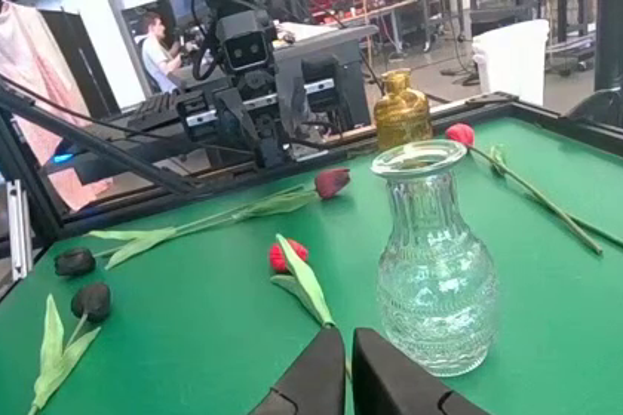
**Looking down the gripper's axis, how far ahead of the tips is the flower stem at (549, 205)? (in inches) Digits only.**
13.4

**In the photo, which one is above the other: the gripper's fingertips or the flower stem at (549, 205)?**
the flower stem at (549, 205)

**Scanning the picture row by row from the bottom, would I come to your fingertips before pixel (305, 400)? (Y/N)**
N

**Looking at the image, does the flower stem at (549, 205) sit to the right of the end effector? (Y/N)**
Y

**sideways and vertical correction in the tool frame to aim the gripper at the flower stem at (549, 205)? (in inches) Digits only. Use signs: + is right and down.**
(8.5, 1.7)

